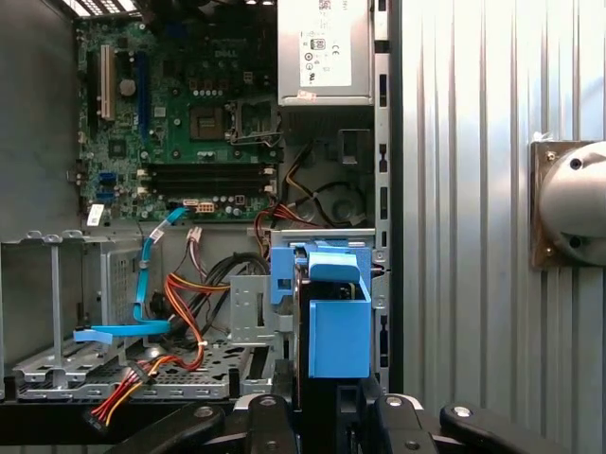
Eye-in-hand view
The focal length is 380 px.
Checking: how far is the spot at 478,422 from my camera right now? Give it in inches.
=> The spot at 478,422 sits about 4.0 inches away.
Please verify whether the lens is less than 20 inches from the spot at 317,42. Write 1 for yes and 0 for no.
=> 1
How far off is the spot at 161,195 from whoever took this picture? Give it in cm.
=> 44.4 centimeters or so.
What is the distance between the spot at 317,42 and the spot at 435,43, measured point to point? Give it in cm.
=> Roughly 23.5 centimeters in a straight line.
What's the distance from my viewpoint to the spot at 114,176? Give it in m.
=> The spot at 114,176 sits about 0.446 meters away.
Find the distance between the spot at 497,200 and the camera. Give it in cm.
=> Approximately 47.1 centimeters.
